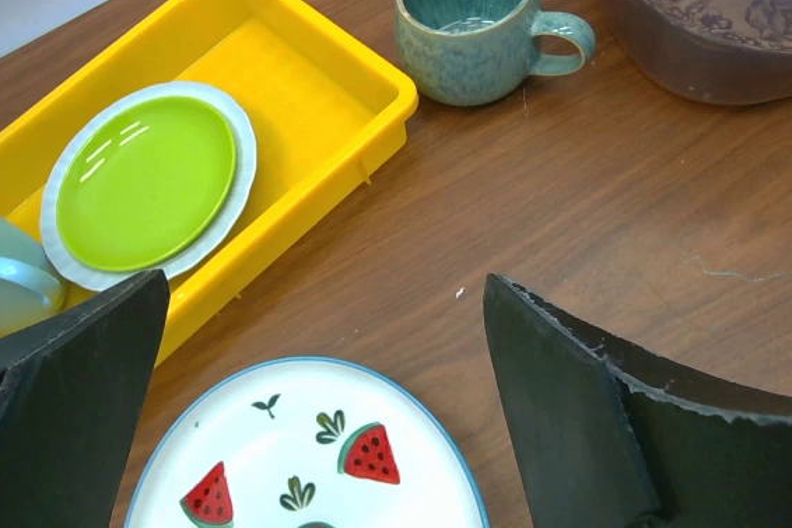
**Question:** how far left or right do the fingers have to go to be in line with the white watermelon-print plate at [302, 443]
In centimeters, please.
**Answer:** left 2.1 cm

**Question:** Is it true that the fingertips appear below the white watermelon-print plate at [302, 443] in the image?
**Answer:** no

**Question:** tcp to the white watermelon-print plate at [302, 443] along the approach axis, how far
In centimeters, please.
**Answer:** 2.5 cm

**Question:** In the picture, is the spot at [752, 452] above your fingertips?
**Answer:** no

